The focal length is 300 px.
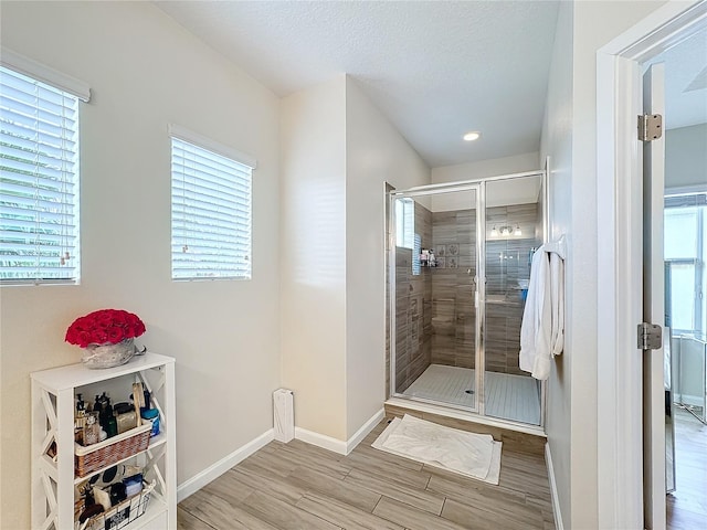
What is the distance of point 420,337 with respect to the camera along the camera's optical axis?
346 centimetres

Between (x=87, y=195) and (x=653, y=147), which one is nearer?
(x=653, y=147)

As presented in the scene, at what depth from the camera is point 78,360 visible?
133 centimetres

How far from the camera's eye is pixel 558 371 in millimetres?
1693

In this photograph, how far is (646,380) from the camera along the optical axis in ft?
3.71

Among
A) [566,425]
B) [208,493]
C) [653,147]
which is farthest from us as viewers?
[208,493]

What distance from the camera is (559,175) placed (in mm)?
1653

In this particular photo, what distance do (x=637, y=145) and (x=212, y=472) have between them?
2.79 m

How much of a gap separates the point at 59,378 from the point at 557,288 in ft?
7.56

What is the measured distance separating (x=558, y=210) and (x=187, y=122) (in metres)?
2.29

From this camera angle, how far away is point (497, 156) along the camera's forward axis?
390cm

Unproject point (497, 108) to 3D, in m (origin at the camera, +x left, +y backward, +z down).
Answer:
(-1.33, -2.73, -1.45)

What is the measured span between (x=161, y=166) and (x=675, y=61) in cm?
332

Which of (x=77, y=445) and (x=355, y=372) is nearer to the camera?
(x=77, y=445)

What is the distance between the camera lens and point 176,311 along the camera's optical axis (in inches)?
68.2

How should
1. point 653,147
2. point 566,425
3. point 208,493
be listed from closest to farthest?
point 653,147 → point 566,425 → point 208,493

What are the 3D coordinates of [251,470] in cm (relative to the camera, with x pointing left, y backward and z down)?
(70, -202, 141)

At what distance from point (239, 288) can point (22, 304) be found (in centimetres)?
108

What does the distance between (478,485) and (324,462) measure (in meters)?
1.03

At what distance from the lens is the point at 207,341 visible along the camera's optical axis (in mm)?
1898

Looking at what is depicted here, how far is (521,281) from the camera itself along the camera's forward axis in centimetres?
321

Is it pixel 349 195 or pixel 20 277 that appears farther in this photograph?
pixel 349 195

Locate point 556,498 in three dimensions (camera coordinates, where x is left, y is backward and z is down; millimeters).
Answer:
(-1121, -1631, 1292)
